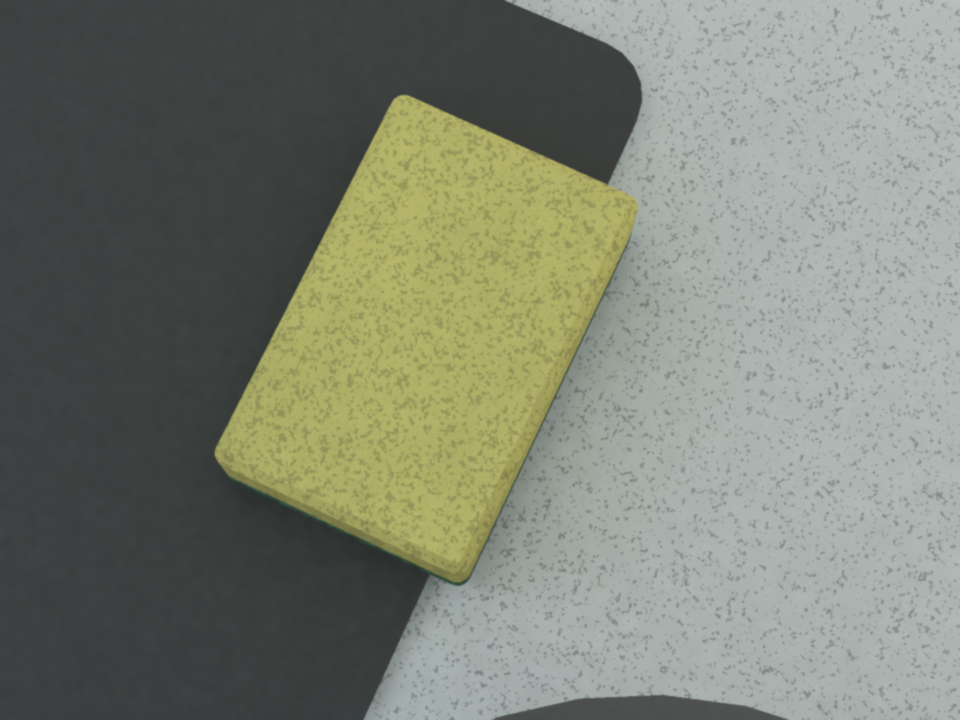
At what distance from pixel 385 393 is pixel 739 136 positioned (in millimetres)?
103

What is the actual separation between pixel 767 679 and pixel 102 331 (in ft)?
0.521

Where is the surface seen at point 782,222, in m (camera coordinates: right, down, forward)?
(0.066, -0.030, 0.436)

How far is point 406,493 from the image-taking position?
0.396 metres

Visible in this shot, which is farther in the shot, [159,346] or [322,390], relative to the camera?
[159,346]

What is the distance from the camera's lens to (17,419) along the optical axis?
1.391ft

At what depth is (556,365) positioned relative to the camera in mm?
402

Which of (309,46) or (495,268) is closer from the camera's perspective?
(495,268)

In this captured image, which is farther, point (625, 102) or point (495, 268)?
point (625, 102)

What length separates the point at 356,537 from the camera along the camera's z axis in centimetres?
41.3

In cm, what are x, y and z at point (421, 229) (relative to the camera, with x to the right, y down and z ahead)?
(-1.2, -2.7, 40.8)

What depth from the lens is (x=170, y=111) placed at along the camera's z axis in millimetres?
439

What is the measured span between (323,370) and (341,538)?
39mm

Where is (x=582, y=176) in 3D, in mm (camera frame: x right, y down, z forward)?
(21, -38, 412)

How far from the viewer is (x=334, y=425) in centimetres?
39.9

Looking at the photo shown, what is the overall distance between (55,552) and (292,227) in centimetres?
8.6

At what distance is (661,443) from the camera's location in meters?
0.425

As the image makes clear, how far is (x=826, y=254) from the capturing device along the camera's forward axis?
1.426 ft

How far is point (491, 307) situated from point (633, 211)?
3.6 cm

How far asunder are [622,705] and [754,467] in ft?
0.809

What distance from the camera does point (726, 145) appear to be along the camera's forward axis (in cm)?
44.0
